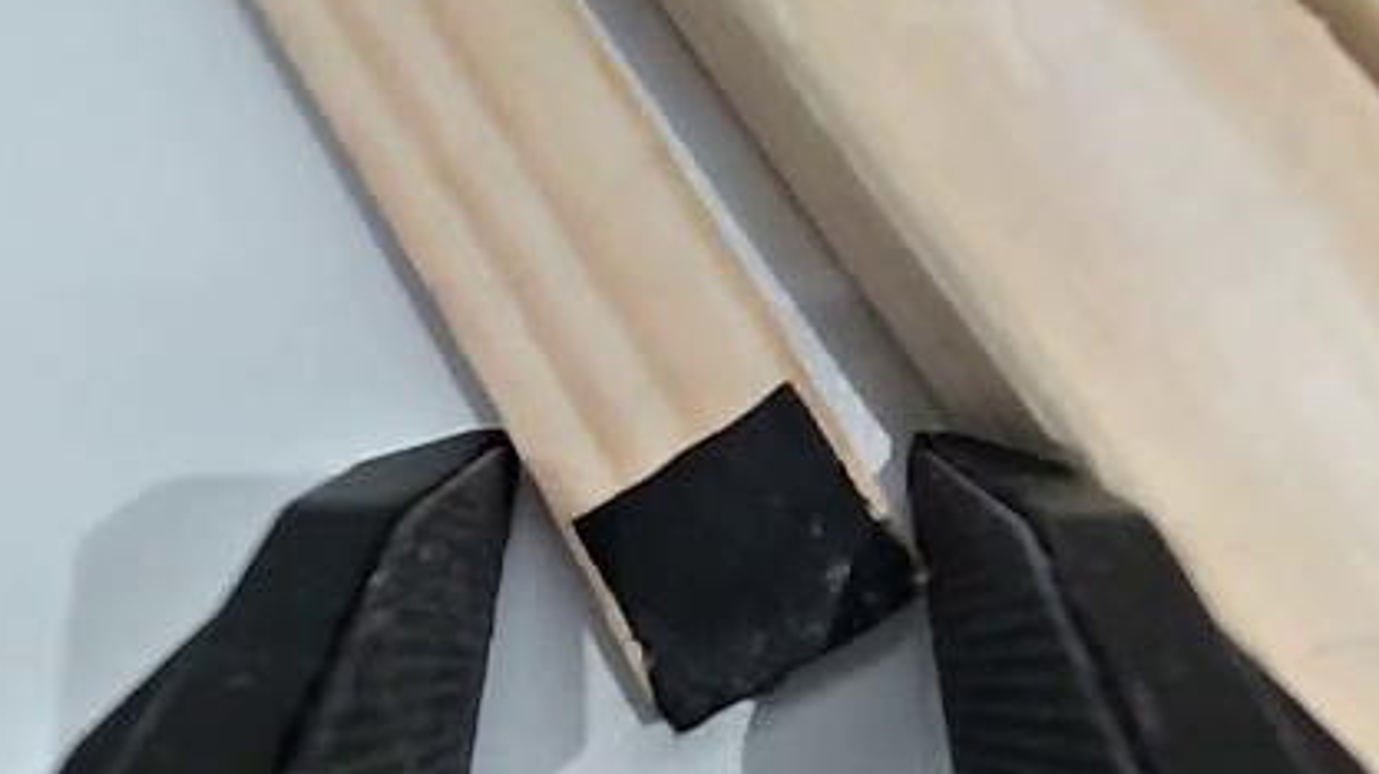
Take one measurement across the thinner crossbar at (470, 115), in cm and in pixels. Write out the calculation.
True span ≈ 2.9 cm
Endpoints: (361, 178), (602, 40)
Apparent span = sqrt((602 - 361)^2 + (178 - 40)^2) = 278 px
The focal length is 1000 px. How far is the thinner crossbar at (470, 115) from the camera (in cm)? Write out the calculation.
Depth = focal length * true span / apparent span = 1000 * 2.9 / 278 = 10.4 cm
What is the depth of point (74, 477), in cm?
10.3
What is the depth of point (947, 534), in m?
0.086
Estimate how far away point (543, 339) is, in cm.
9.9
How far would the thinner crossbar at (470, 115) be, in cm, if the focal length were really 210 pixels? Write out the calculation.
Depth = focal length * true span / apparent span = 210 * 2.9 / 278 = 2.2 cm
